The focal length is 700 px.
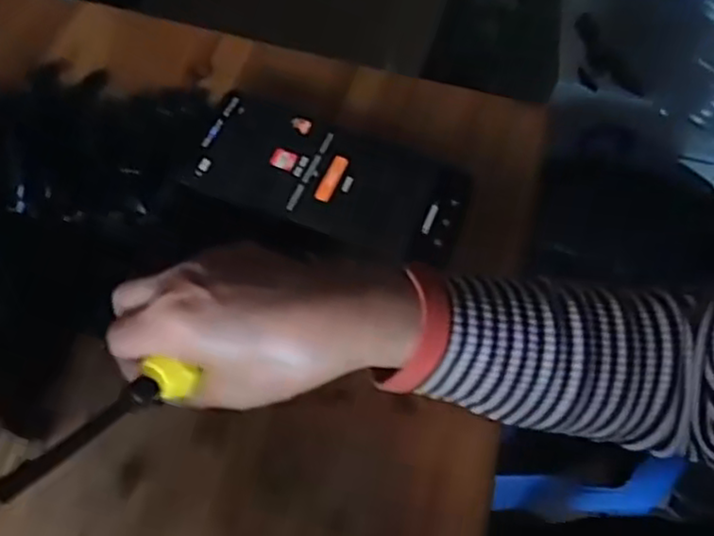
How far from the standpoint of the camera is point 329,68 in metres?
0.462

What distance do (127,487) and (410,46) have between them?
59.3 cm

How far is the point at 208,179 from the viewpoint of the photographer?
1.309 feet

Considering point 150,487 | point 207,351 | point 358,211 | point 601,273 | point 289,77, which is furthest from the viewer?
point 601,273

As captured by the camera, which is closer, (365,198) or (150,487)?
(150,487)

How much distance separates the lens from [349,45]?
798 millimetres

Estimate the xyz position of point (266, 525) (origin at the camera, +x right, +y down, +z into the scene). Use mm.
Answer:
(-41, 116, 314)

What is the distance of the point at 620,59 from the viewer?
885 mm

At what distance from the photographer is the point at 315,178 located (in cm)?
40.5

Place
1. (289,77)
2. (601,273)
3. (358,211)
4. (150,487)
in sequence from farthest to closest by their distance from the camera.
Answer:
(601,273), (289,77), (358,211), (150,487)

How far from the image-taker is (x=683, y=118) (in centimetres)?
83.3

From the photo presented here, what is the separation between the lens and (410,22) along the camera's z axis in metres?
0.746

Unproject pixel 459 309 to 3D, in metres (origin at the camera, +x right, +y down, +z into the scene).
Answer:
(0.045, 0.018, 0.303)

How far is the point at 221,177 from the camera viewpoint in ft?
1.308

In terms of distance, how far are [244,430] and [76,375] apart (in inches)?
3.82

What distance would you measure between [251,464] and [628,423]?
0.604ft

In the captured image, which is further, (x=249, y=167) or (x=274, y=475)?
(x=249, y=167)

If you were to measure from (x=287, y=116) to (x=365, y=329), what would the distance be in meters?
0.191

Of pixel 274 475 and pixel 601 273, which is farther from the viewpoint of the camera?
pixel 601 273

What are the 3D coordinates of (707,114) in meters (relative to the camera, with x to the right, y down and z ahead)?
(0.399, -0.174, 0.791)

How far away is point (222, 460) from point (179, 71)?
0.269 m

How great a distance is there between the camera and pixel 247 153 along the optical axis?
409mm

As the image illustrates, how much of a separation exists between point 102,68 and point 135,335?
0.245 metres
